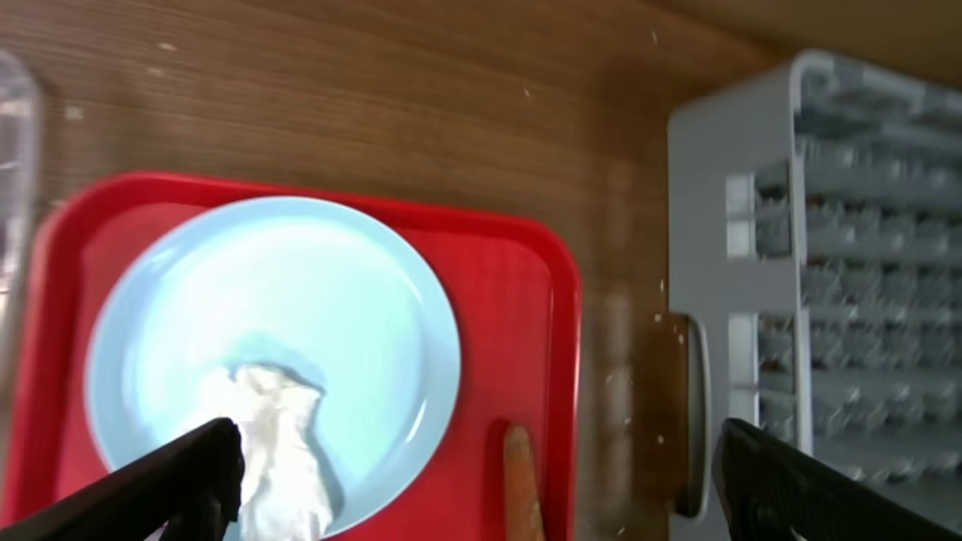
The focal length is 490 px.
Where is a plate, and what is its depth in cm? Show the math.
Position in the image: (286, 284)
Opposite edges: (108, 301), (452, 407)
Apparent size = √((452 − 108)² + (407 − 301)²) = 360 px
True size ≈ 18.7 cm
Distance from the camera = focal length × true size ÷ apparent size = 490 × 18.7 ÷ 360 = 25.5 cm
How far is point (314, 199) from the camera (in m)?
0.27
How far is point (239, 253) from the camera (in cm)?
26.8
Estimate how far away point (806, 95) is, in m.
0.33
